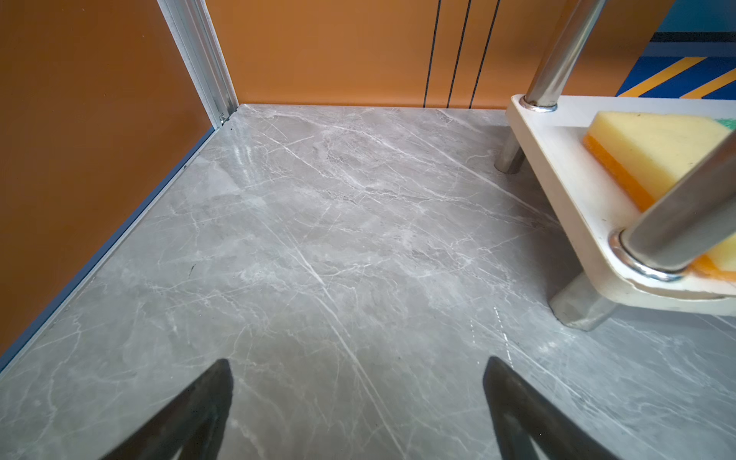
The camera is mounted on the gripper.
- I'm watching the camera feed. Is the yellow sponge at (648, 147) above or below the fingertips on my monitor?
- above
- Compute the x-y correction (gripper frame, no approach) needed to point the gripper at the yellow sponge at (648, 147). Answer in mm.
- right: 171 mm and up: 58 mm
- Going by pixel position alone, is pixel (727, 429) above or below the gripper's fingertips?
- below
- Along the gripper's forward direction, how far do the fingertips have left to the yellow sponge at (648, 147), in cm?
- about 9.0 cm
